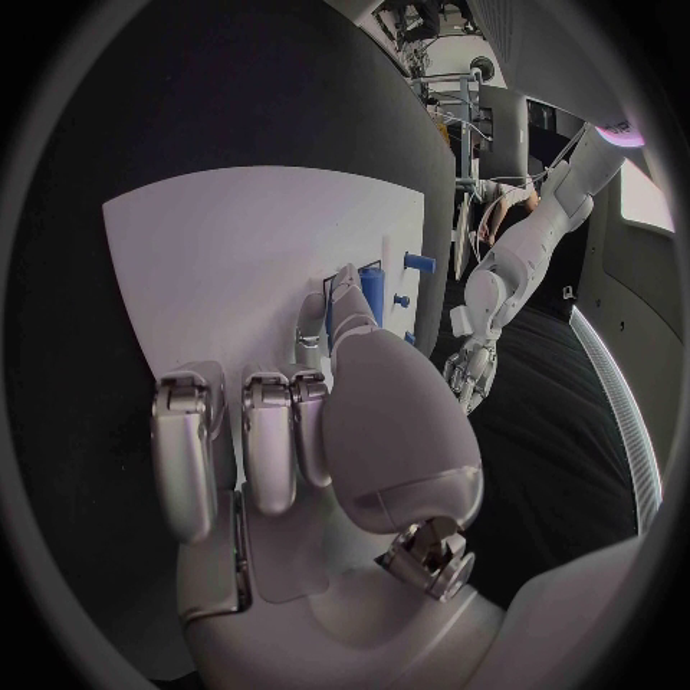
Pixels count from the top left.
> Is it the surface at <462, 213> or the surface at <292, 150> that's farther from the camera?
surface at <462, 213>
> At what distance from the camera does the surface at <472, 296> appear, in centimeters? No need to be exact.
33
> Find the distance between the surface at <361, 187> and the camera. Use centimeters. No need to be exact.
16
> depth check: the surface at <466, 390> vs the surface at <245, 298>, which is farther
surface at <466, 390>
> What depth would a depth sensor at the camera report for the surface at <391, 312>, in centimeters? No need to be exact.
26
> How long would a straight line from the surface at <292, 150> to the surface at <245, 298> be, in centimeters? No need to be exact.
8
> how far is it the surface at <361, 187> to the surface at <466, 390>
Use centimeters. No need to be exact.
35
